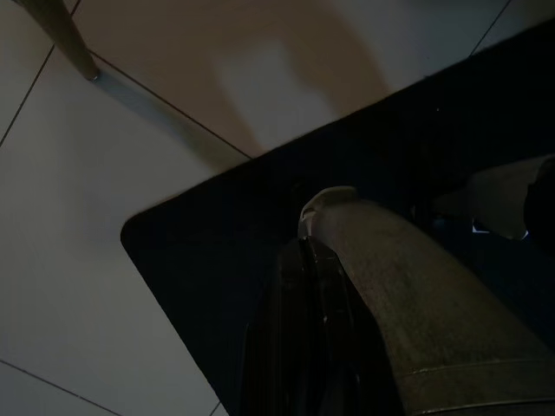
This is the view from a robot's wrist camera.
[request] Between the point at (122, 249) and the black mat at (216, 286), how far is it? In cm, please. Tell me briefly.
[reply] About 18.0 centimeters, straight-line.
